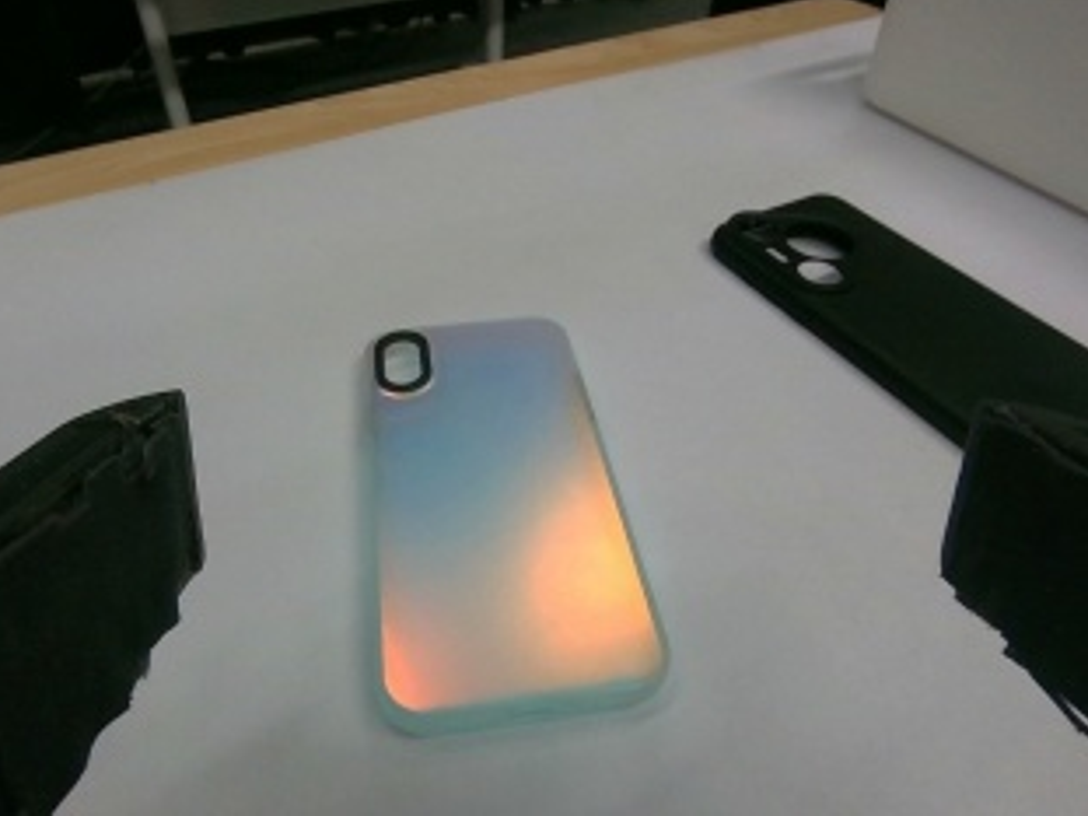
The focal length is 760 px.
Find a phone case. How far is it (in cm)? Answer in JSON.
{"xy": [519, 628], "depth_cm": 20.5}
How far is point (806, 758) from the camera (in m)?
0.183
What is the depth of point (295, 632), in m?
0.203
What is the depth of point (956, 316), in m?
0.293
